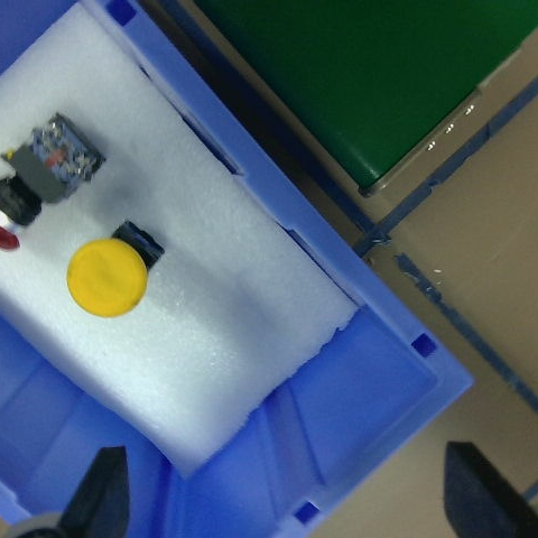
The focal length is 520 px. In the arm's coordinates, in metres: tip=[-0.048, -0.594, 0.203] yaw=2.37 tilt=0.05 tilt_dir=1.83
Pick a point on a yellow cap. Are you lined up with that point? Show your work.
Yellow cap: pixel (105, 271)
Going straight down, the gripper lands at: (250, 319)
Error right in the picture ≈ -0.075 m
Error up in the picture ≈ 0.044 m
Picture right, in the arm's axes = (cos(yaw), sin(yaw)) = (cos(2.37), sin(2.37)) = (-0.717, 0.697)
Picture up, in the arm's axes = (-sin(yaw), cos(yaw)) = (-0.697, -0.717)
Move = error right × picture right + error up × picture up = -0.075 × (-0.717, 0.697) + 0.044 × (-0.697, -0.717) = (0.023, -0.084) m
Goal = tip + move = (-0.048, -0.594) + (0.023, -0.084) = (-0.025, -0.678) m
Distance to move = √(0.023² + (-0.084)²) = 0.087 m
Lined up (within 0.02 m)? 0.087 ≥ 0.02, so no
